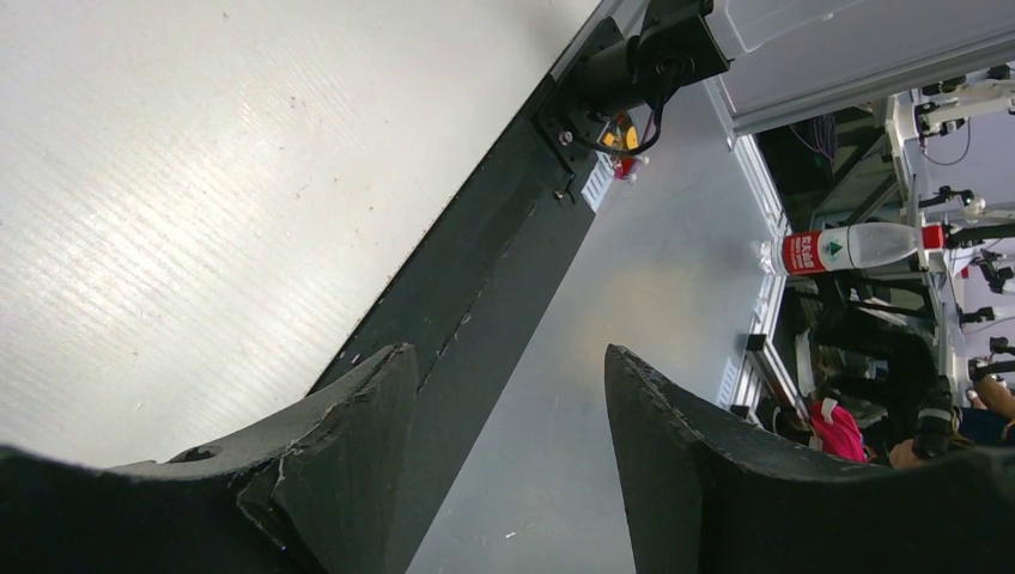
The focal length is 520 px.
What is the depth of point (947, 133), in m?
2.03
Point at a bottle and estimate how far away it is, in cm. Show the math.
Pixel: (861, 245)
Edges: (850, 226), (855, 268)
Span in the image = sqrt((855 - 850)^2 + (268 - 226)^2) = 42 px
Actual span ≈ 6.1 cm
Distance from the camera = focal length * actual span / span in the image = 520 * 6.1 / 42 = 75.5 cm
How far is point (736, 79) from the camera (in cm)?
75.8
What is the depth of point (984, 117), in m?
1.97
